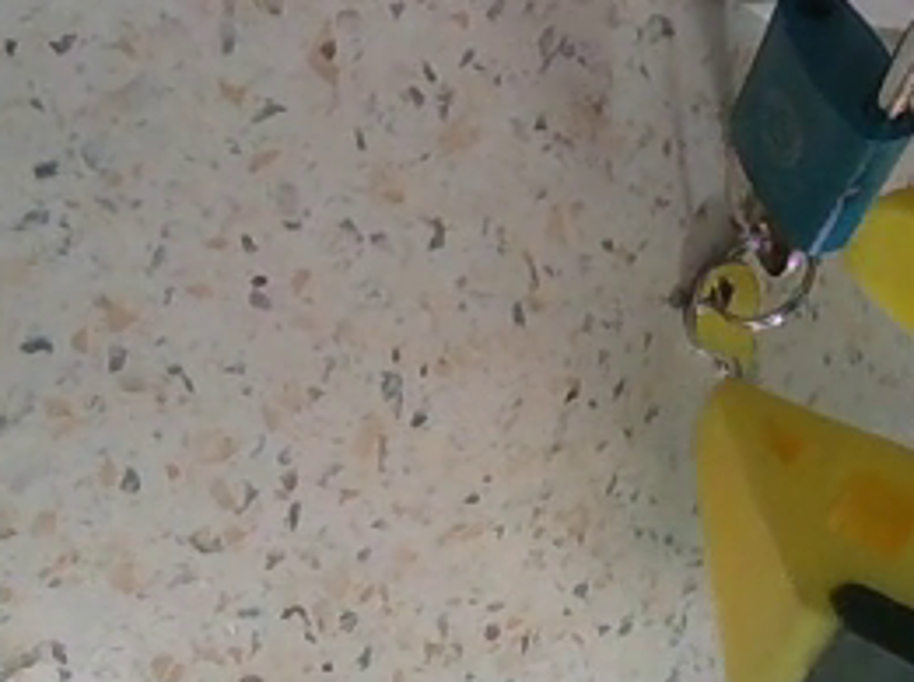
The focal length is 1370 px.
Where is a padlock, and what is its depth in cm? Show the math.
Location: (817, 145)
Edge pixels: (776, 229), (864, 24)
Size in the image = √((864 − 776)² + (229 − 24)²) = 223 px
Physical size ≈ 2.8 cm
Distance from the camera = focal length × physical size / size in the image = 1370 × 2.8 / 223 = 17.2 cm
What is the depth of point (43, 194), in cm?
12.1
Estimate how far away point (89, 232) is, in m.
0.125
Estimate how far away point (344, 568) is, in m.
0.153
